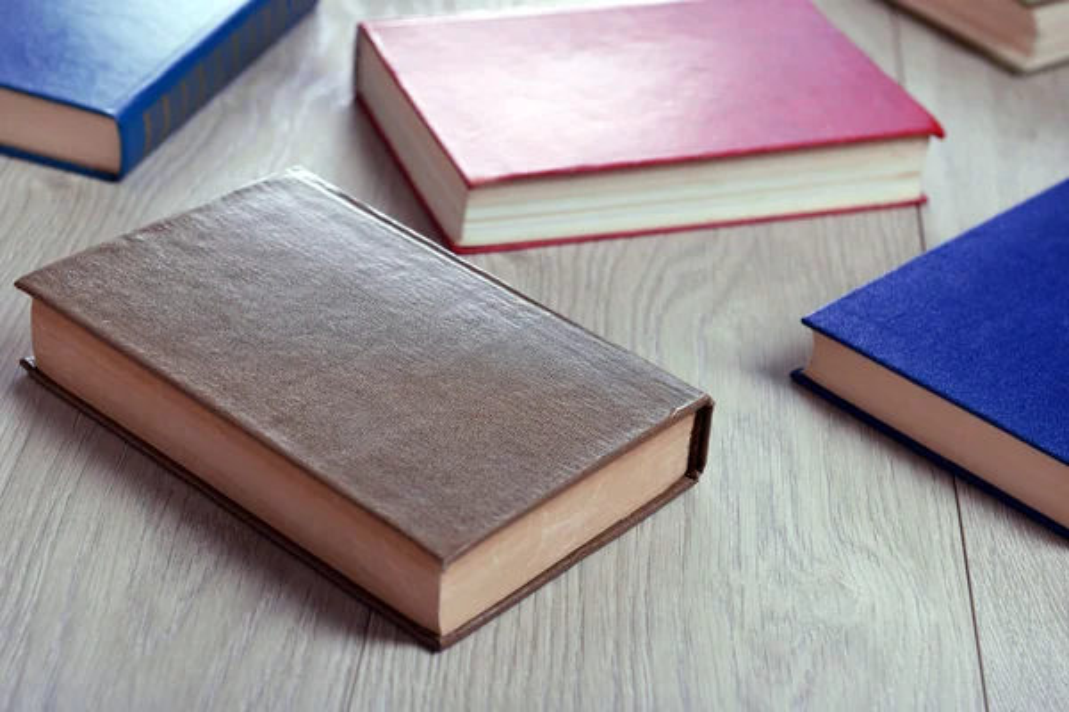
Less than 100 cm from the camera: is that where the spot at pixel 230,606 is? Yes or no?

yes

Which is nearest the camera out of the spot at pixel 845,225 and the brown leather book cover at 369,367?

the brown leather book cover at 369,367

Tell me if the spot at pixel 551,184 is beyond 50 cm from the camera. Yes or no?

yes

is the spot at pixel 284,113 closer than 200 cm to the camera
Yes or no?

yes

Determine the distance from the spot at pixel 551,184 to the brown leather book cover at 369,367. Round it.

16 cm

